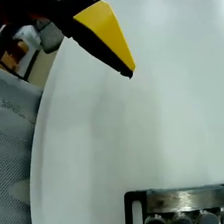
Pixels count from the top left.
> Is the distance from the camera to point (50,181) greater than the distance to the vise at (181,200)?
yep
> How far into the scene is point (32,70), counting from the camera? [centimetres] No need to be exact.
Looks like 162 cm.
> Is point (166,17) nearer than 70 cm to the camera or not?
yep
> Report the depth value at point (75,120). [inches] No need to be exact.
Estimated at 10 in.
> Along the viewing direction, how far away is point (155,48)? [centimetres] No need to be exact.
It's about 27 cm away.
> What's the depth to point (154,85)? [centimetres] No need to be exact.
Maybe 24 cm.
